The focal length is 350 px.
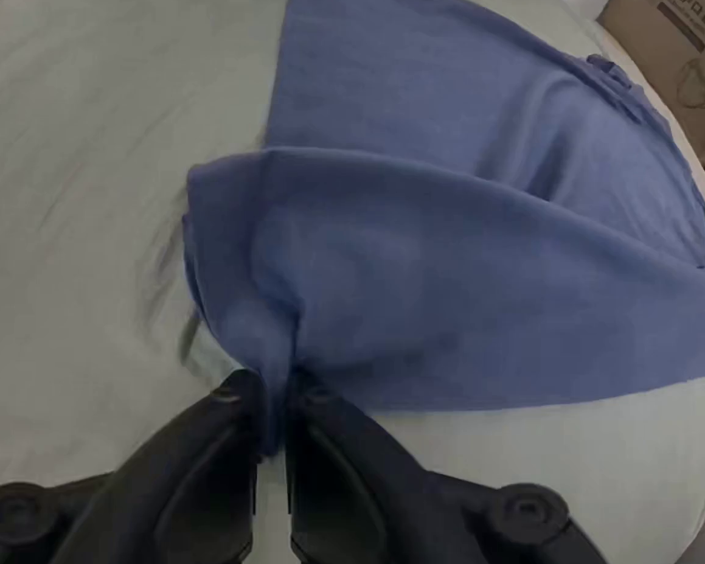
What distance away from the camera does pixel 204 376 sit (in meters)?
0.117

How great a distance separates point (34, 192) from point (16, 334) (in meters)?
0.070

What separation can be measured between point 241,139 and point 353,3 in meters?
0.190

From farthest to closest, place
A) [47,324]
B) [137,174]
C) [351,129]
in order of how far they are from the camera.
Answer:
[351,129] > [137,174] > [47,324]

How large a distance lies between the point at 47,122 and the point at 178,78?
8.2 cm

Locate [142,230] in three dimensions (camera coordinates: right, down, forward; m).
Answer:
(-0.086, -0.020, 0.123)

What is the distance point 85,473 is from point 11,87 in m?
0.228

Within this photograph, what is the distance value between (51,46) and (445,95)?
11.32 inches

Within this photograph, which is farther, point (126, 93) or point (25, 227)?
point (126, 93)

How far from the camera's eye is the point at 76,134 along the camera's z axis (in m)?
0.124

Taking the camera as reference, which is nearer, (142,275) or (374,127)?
(142,275)

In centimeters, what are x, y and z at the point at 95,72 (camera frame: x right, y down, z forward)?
(-14.9, -12.3, 13.9)

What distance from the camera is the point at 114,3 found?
163 mm

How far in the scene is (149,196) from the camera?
0.129 m

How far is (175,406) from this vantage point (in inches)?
4.28

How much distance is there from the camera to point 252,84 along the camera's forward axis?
0.546 ft

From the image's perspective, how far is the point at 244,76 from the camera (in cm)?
16.8

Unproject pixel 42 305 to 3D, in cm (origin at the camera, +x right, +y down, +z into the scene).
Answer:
(-12.0, 1.5, 9.9)

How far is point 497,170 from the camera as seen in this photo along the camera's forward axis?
204 mm

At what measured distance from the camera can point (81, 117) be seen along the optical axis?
12.8 cm

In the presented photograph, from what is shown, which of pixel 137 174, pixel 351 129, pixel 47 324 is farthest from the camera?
pixel 351 129

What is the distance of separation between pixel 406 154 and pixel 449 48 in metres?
0.140

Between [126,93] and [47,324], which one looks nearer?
[47,324]
